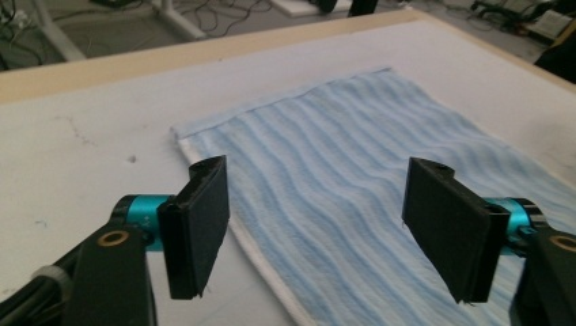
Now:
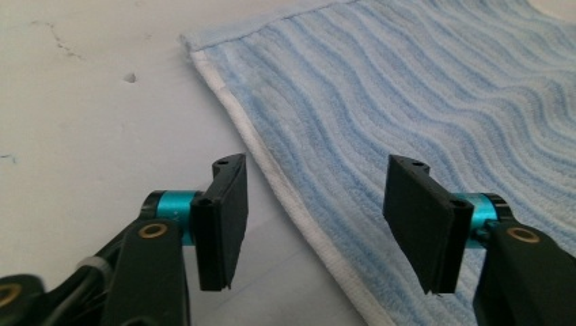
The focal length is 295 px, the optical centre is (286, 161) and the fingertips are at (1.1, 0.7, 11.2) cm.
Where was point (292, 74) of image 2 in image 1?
[252, 155]
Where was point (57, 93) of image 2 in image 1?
[76, 172]
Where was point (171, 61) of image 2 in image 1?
[163, 146]
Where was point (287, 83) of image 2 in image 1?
[248, 162]
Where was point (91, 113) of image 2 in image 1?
[102, 187]
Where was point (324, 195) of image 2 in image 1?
[274, 243]
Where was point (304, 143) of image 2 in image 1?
[260, 205]
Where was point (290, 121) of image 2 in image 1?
[250, 190]
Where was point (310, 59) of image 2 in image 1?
[266, 143]
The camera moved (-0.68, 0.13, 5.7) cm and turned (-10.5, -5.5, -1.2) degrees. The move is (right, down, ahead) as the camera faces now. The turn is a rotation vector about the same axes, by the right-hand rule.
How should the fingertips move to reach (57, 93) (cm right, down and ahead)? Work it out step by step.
Same point in image 1: (76, 172)
Lens distortion: small
Corrected for the turn = (76, 172) rotated by (10.5, 5.5, 1.2) degrees = (114, 115)
Parallax in x = 114 - 57 = 57 px
Pixels from centre = 114 - 286 = -172 px
Depth = (focal length · move right - pixels from centre · move ahead) / parallax = (295 · (-0.68) - (-172) · 5.7) / 57 = (-200.6 - (-980.4)) / 57 = 779.8 / 57 = 13.7 cm
Right of the camera ≈ -10.8 cm
Down from the camera ≈ -3.2 cm
Offset = (right, down, depth) - fingertips = (-10.8, -3.2, 13.7) - (1.1, 0.7, 11.2) = (-11.9, -3.9, 2.5) cm
Would the fingertips close on that exact spot? no
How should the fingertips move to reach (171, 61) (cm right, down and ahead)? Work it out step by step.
Same point in image 1: (163, 146)
Lens distortion: small
Corrected for the turn = (163, 146) rotated by (10.5, 5.5, 1.2) degrees = (193, 90)
Parallax in y = 90 - 61 = 29 px
Pixels from centre = 90 - 161 = -71 px
Depth = (focal length · move down - pixels from centre · move ahead) / parallax = (295 · 0.13 - (-71) · 5.7) / 29 = (38.35 - (-404.7)) / 29 = 443.05 / 29 = 15.3 cm
Right of the camera = (x - centre x) · depth / focal length = (171 - 286) · 15.3 / 295 = -6.0 cm
Down from the camera = (y - centre y) · depth / focal length = (61 - 161) · 15.3 / 295 = -5.2 cm
Offset = (right, down, depth) - fingertips = (-6.0, -5.2, 15.3) - (1.1, 0.7, 11.2) = (-7.1, -5.9, 4.1) cm
Would the fingertips close on that exact spot? no
